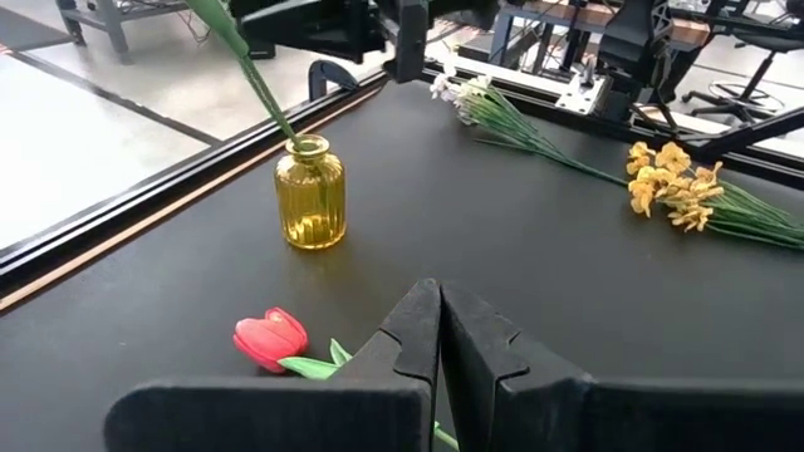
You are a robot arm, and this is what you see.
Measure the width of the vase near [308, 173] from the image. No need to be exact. 6 cm
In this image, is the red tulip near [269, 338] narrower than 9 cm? yes
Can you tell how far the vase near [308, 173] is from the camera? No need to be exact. 34 cm
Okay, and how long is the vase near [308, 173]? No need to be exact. 10 cm
